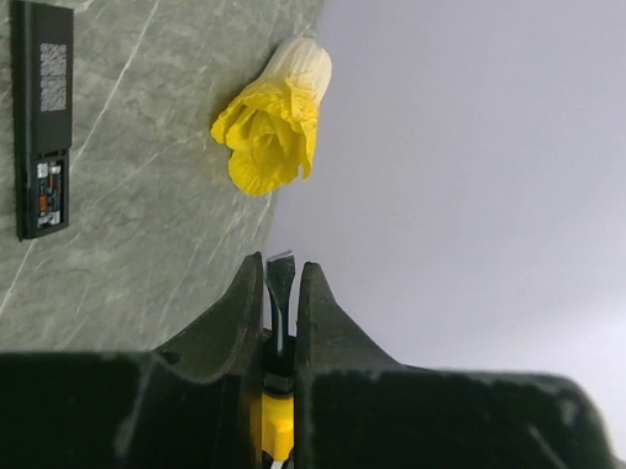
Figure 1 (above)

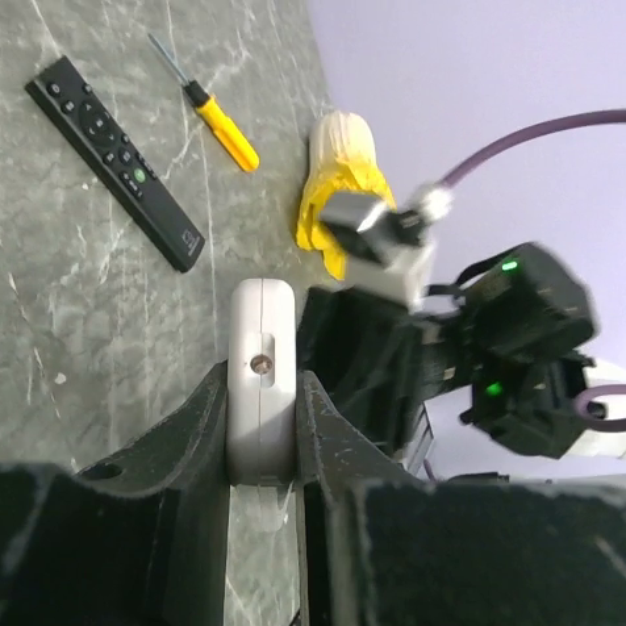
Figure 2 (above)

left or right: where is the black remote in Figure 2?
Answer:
left
